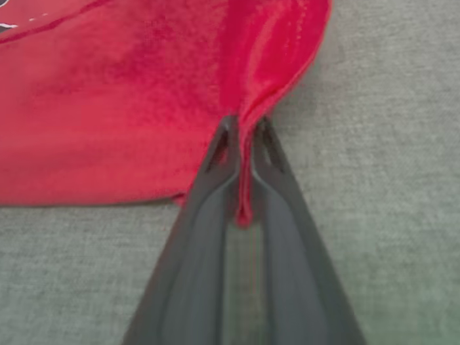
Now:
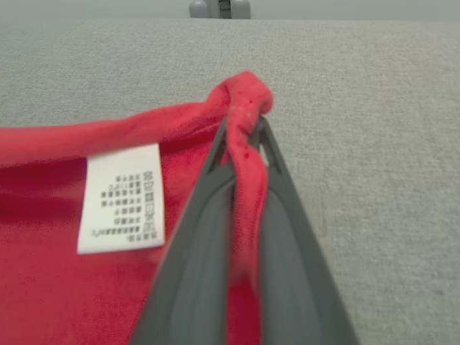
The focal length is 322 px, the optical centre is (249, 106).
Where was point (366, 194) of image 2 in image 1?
[388, 13]
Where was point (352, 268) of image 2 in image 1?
[381, 87]
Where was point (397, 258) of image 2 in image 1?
[437, 68]
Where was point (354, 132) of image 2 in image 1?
out of view
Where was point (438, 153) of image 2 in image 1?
out of view
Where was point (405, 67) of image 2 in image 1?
out of view
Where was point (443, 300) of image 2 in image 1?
out of view
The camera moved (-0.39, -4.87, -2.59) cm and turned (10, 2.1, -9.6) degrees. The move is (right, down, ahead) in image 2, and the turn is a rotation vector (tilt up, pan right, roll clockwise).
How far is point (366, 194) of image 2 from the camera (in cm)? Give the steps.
Match in image 1: (388, 13)
Lens distortion: small
With the camera's turn undone = (388, 13) rotated by (-10, -2.1, 9.6) degrees = (379, 94)
Shift in y = 94 - 194 = -100 px
Pixels from centre = 94 - 106 = -12 px
Depth = (focal length * move down - pixels from centre * move ahead) / shift = (322 * (-4.87) - (-12) * (-2.59)) / (-100) = (-1568.14 - 31.08) / (-100) = -1599.22 / (-100) = 16.0 cm
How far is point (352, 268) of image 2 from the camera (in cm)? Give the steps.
Match in image 1: (381, 87)
Lens distortion: small
With the camera's turn undone = (381, 87) rotated by (-10, -2.1, 9.6) degrees = (365, 164)
Shift in y = 164 - 268 = -104 px
Pixels from centre = 164 - 106 = 58 px
Depth = (focal length * move down - pixels from centre * move ahead) / shift = (322 * (-4.87) - 58 * (-2.59)) / (-104) = (-1568.14 - (-150.22)) / (-104) = -1417.92 / (-104) = 13.6 cm
